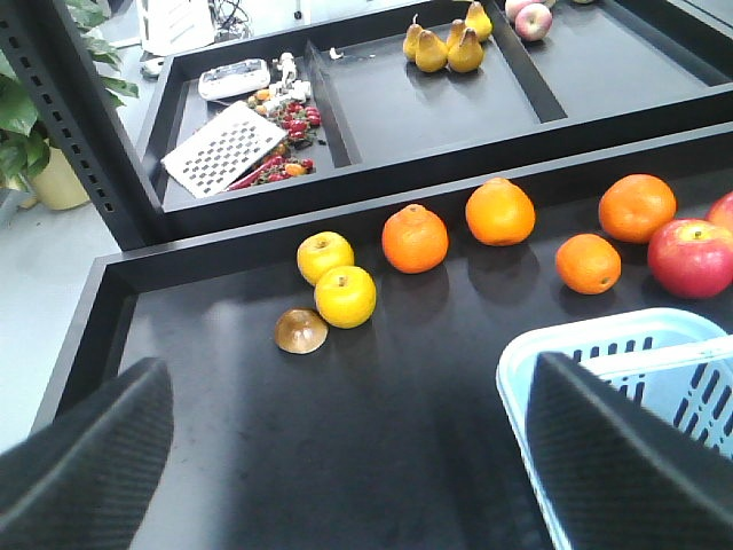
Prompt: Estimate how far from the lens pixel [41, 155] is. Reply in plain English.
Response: As far as I can tell, pixel [41, 155] is 2.011 metres from the camera.

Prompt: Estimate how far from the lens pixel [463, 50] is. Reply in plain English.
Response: As far as I can tell, pixel [463, 50] is 1.204 metres from the camera.

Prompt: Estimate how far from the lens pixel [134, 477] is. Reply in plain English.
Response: As far as I can tell, pixel [134, 477] is 0.101 metres from the camera.

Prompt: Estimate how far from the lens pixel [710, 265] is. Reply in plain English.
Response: As far as I can tell, pixel [710, 265] is 0.636 metres from the camera.

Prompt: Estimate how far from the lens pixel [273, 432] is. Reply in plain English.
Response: As far as I can tell, pixel [273, 432] is 0.646 metres from the camera.

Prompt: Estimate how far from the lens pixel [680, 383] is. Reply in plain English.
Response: As far as I can tell, pixel [680, 383] is 0.527 metres from the camera.

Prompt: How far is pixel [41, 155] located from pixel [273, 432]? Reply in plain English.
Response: In the real scene, pixel [41, 155] and pixel [273, 432] are separated by 1.781 metres, point to point.

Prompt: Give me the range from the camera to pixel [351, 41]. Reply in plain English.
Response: The camera is separated from pixel [351, 41] by 1.445 metres.

